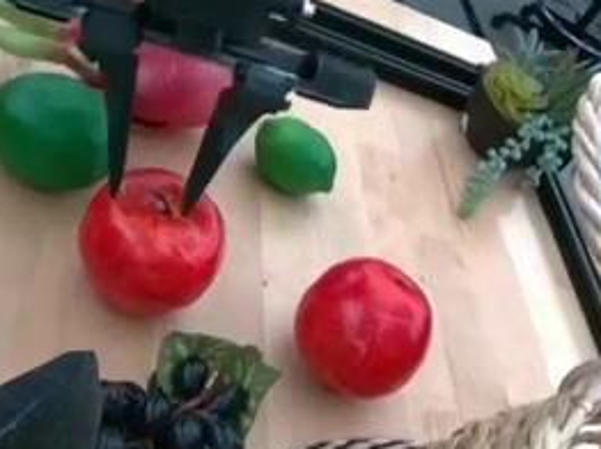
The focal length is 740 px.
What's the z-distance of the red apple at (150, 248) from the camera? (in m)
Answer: 0.378 m
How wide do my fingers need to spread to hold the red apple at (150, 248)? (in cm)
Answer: 7.5 cm
